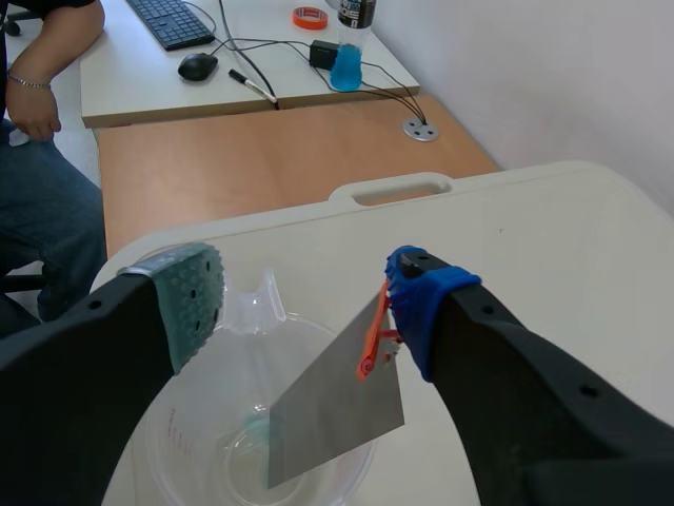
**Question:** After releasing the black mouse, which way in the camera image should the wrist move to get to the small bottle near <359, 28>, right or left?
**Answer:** Right.

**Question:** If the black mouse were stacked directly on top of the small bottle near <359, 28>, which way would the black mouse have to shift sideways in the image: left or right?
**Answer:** Right.

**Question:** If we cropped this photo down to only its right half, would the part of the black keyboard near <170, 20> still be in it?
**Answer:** No.

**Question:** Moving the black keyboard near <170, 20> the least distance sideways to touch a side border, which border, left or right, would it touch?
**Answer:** Left.

